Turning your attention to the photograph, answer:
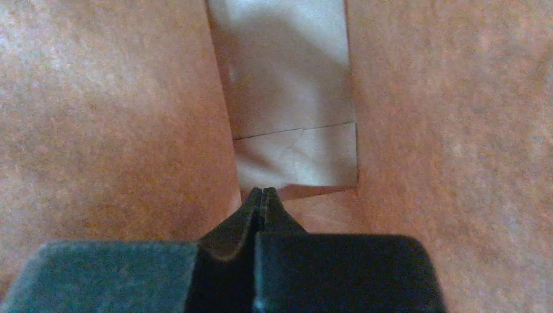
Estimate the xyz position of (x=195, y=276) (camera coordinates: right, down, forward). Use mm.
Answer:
(-10, 14, 33)

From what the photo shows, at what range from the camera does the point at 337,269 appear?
31mm

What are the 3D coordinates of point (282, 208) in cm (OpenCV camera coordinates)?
(0.2, 1.9, 11.2)

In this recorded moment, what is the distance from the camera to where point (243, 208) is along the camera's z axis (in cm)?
11.0

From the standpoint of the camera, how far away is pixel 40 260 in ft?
0.103

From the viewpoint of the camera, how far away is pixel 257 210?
4.26 inches

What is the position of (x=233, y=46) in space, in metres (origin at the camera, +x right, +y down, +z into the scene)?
(-0.032, -0.083, 0.206)

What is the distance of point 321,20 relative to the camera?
0.204 m

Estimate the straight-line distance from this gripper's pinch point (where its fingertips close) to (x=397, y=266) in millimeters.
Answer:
120

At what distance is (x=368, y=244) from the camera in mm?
33

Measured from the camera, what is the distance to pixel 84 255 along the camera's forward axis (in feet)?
0.103

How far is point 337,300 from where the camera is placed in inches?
1.14

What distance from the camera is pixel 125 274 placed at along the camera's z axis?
30 millimetres

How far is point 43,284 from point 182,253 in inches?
0.56

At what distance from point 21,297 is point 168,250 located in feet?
0.048

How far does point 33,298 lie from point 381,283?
36 millimetres
